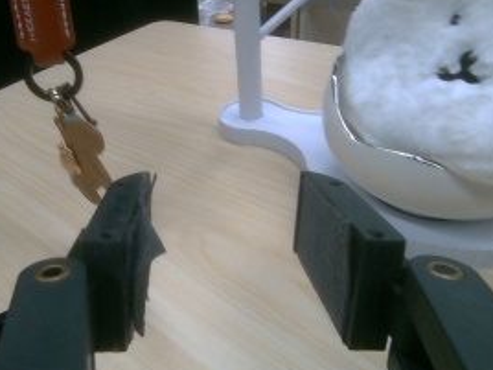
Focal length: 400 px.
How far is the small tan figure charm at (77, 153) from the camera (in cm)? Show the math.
Actual size: about 2.3 cm
Edges: (59, 157), (102, 149)
Apparent size = sqrt((102 - 59)^2 + (157 - 149)^2) = 44 px
Depth = focal length * actual size / apparent size = 400 * 2.3 / 44 = 20.9 cm
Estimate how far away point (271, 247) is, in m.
0.25
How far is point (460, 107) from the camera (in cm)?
17.4
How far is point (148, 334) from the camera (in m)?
0.21
